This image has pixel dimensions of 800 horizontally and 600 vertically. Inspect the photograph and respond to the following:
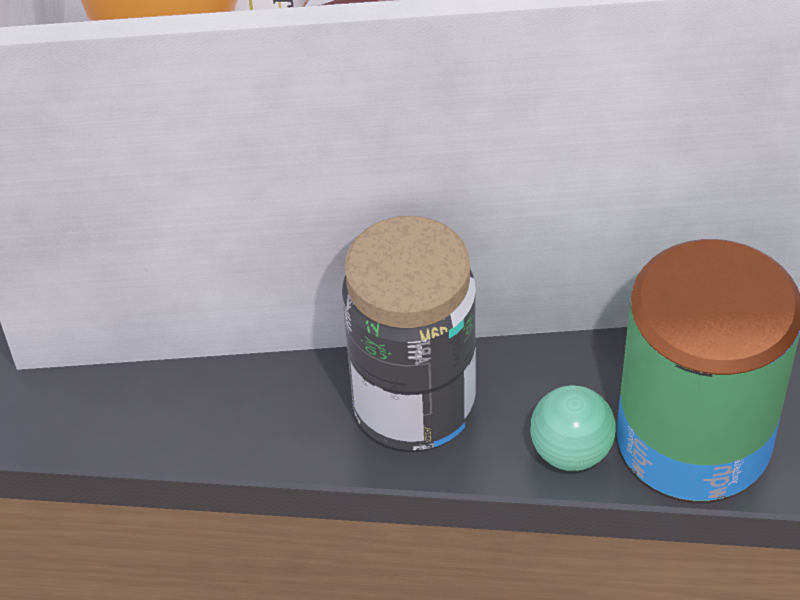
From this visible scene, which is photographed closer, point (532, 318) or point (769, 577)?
point (532, 318)

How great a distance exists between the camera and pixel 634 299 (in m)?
0.78

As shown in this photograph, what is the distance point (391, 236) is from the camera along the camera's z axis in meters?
0.80

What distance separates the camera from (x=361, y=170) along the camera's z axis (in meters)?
0.80

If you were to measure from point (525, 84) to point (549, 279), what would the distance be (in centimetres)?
13.5

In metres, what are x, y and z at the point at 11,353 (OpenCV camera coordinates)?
(-0.193, 0.027, 0.891)

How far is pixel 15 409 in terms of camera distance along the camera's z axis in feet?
2.91

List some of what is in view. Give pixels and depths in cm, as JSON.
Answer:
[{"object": "jar", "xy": [410, 332], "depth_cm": 78.8}, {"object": "can", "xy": [706, 368], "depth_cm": 75.7}]

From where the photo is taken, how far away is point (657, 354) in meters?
0.77

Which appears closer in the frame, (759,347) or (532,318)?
(759,347)

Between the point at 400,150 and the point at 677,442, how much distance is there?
179 mm

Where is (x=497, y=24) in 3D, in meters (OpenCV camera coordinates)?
(0.040, -0.113, 0.737)

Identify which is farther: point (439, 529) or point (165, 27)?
point (439, 529)

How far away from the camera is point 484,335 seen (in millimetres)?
904

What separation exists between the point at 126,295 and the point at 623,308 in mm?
244

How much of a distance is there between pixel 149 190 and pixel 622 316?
0.817 feet

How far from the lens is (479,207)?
82.6 cm

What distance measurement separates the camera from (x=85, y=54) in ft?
2.42
